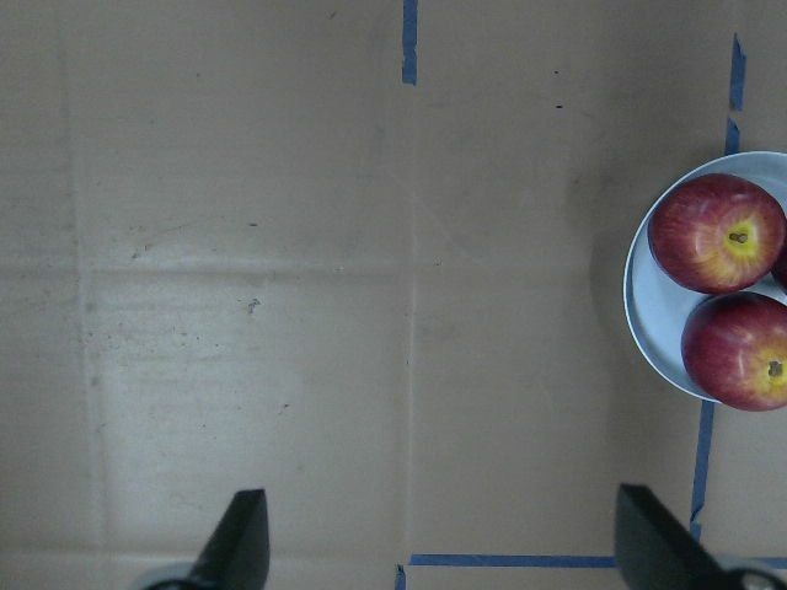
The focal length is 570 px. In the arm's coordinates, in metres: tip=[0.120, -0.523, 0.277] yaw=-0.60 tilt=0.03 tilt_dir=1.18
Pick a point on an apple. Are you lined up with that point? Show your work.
Apple: pixel (717, 230)
Going straight down, the gripper lands at: (415, 342)
Gap right in the image ≈ 0.187 m
Gap up in the image ≈ 0.077 m
Image right, in the arm's axes = (cos(yaw), sin(yaw)) = (cos(-0.60), sin(-0.60)) = (0.825, -0.565)
Image up, in the arm's axes = (-sin(yaw), cos(yaw)) = (0.565, 0.825)
Move = gap right * image right + gap up * image up = 0.187 * (0.825, -0.565) + 0.077 * (0.565, 0.825) = (0.198, -0.042) m
Goal = tip + move = (0.120, -0.523) + (0.198, -0.042) = (0.318, -0.565) m
Length of the move = sqrt(0.198^2 + (-0.042)^2) = 0.202 m
Lined up (within 0.02 m)? 0.202 >= 0.02, so no
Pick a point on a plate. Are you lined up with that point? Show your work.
Plate: pixel (659, 306)
Going straight down, the gripper lands at: (415, 342)
Gap right in the image ≈ 0.180 m
Gap up in the image ≈ 0.024 m
Image right, in the arm's axes = (cos(yaw), sin(yaw)) = (cos(-0.60), sin(-0.60)) = (0.825, -0.565)
Image up, in the arm's axes = (-sin(yaw), cos(yaw)) = (0.565, 0.825)
Move = gap right * image right + gap up * image up = 0.180 * (0.825, -0.565) + 0.024 * (0.565, 0.825) = (0.162, -0.082) m
Goal = tip + move = (0.120, -0.523) + (0.162, -0.082) = (0.282, -0.605) m
Length of the move = sqrt(0.162^2 + (-0.082)^2) = 0.182 m
Lined up (within 0.02 m)? 0.182 >= 0.02, so no
